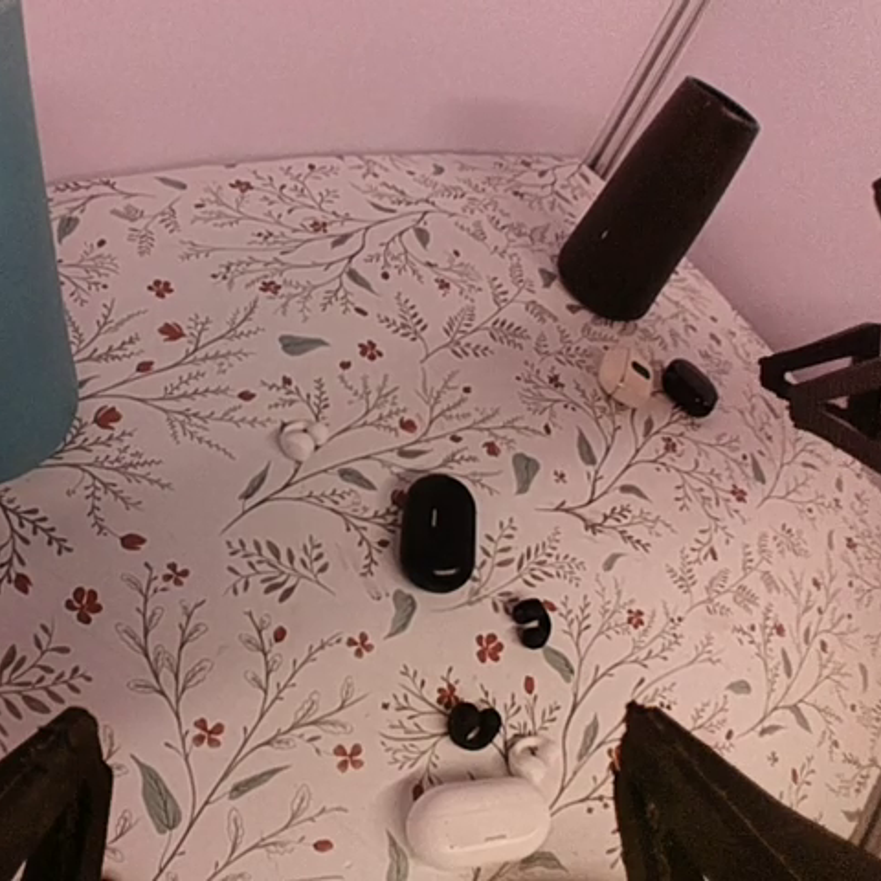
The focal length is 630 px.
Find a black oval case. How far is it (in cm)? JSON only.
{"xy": [437, 531], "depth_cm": 30.8}
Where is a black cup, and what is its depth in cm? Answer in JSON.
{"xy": [656, 199], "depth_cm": 42.9}
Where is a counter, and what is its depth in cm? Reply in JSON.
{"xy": [237, 624], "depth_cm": 27.4}
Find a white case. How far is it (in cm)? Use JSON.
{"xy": [476, 821], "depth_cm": 22.4}
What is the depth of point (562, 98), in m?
0.638
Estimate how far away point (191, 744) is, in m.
0.235
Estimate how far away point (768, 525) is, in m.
0.424
